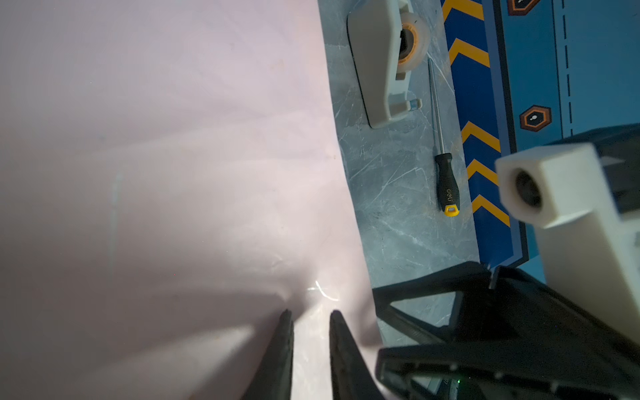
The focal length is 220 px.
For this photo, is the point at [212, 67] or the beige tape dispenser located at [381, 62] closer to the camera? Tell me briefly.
the point at [212, 67]
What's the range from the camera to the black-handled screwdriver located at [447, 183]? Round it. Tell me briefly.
Its depth is about 14 inches.
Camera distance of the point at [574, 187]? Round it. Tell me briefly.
About 4 inches from the camera.
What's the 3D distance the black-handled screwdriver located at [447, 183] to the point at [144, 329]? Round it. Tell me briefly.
My estimate is 16 inches.
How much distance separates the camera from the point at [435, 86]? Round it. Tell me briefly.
16 inches.
